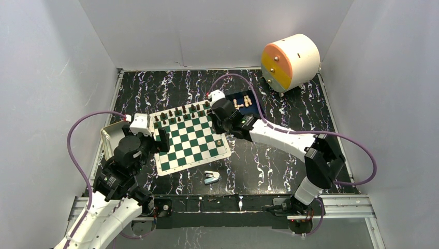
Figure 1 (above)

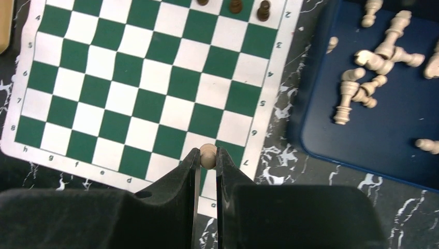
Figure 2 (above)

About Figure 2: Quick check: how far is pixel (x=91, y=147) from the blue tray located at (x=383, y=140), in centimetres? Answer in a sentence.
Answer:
It's about 35.8 centimetres.
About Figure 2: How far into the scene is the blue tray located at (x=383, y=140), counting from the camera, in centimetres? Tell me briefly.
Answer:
About 26.0 centimetres from the camera.
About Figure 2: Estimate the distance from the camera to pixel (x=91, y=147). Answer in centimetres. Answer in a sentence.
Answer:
The depth is 28.8 centimetres.
